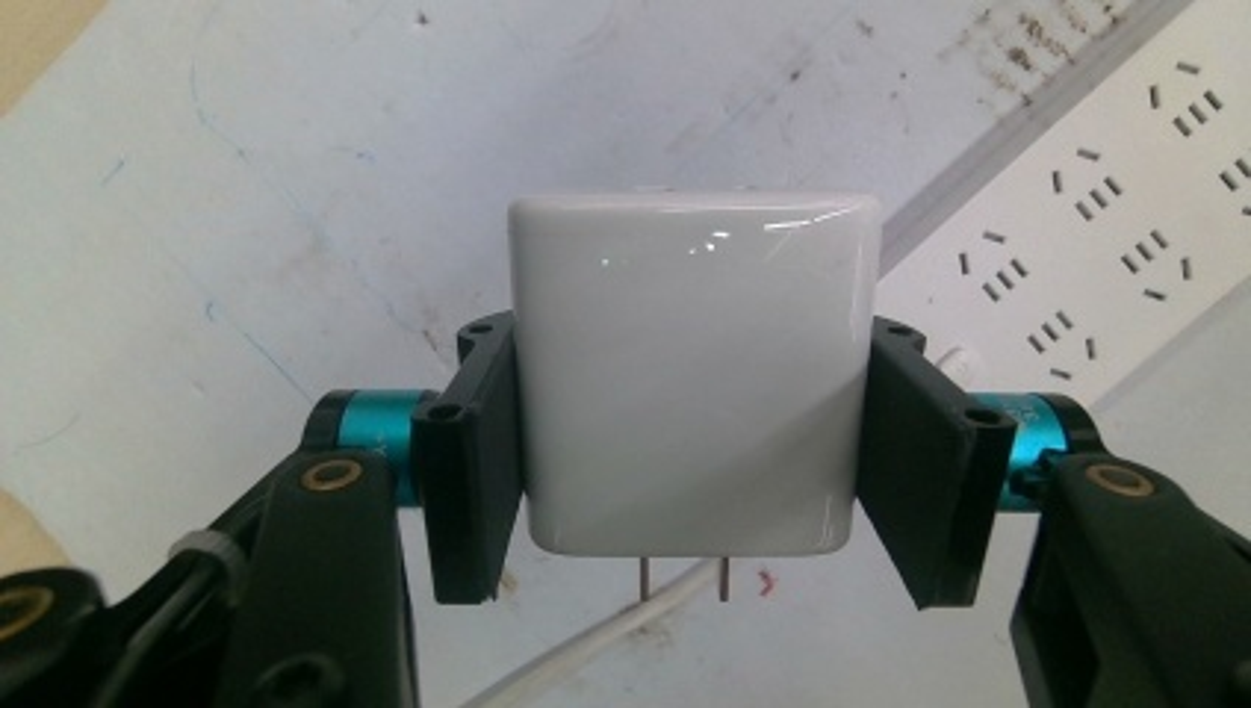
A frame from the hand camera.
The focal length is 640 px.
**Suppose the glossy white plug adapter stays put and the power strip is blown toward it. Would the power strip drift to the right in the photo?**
No

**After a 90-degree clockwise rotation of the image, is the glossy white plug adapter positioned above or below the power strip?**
Above

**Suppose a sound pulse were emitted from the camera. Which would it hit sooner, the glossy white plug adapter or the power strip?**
The glossy white plug adapter

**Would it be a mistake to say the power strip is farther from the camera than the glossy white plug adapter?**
No

